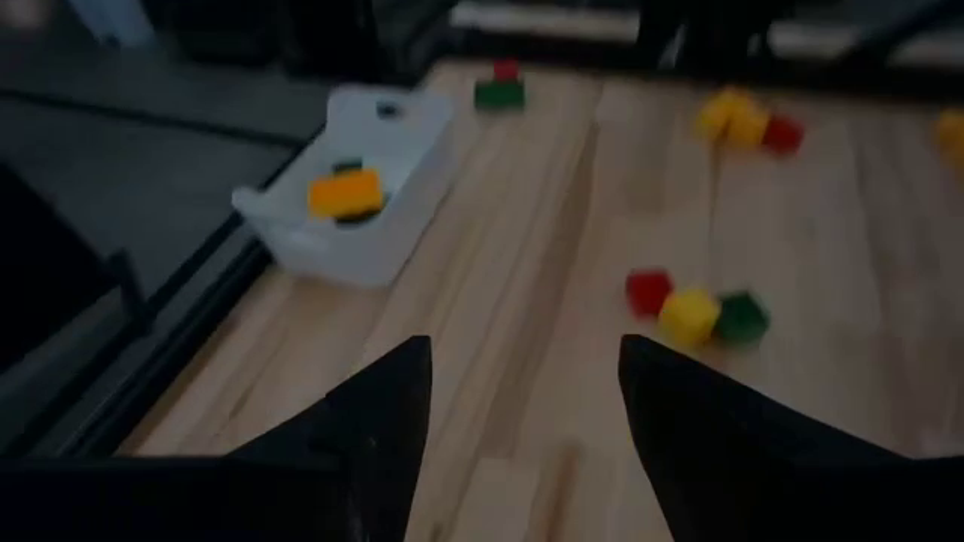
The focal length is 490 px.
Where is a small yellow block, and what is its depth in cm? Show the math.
Pixel: (690, 307)
Edges: (664, 305), (713, 326)
Span in pixels = √((713 − 664)² + (326 − 305)²) = 53 px
True span ≈ 3.8 cm
Distance from the camera = focal length × true span ÷ span in pixels = 490 × 3.8 ÷ 53 = 35.1 cm
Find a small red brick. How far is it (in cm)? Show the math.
Pixel: (785, 130)
Edges: (767, 128), (800, 144)
Span in pixels = √((800 − 767)² + (144 − 128)²) = 37 px
True span ≈ 3.7 cm
Distance from the camera = focal length × true span ÷ span in pixels = 490 × 3.7 ÷ 37 = 49.0 cm
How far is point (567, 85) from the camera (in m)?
0.652
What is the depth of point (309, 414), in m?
0.068
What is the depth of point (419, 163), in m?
0.420
